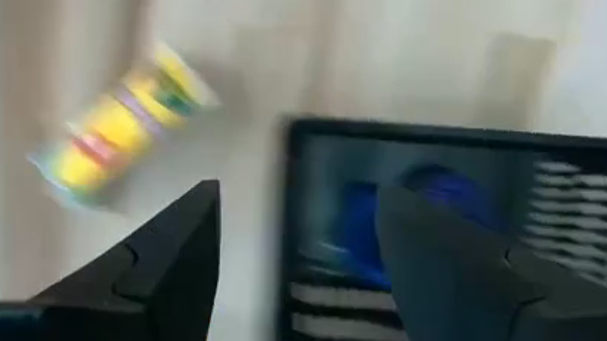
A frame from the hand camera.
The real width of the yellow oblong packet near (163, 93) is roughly 3 cm.
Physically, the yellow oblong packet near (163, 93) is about 10 cm in length.
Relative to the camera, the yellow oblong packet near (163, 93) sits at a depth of 24 cm.
